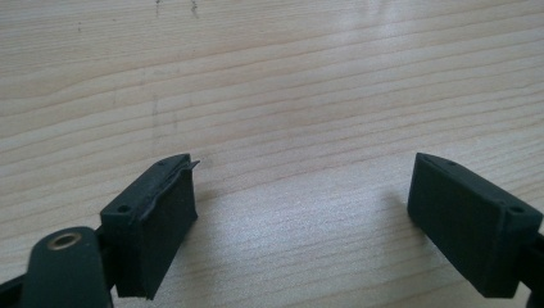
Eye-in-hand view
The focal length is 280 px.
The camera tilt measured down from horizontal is 64°.
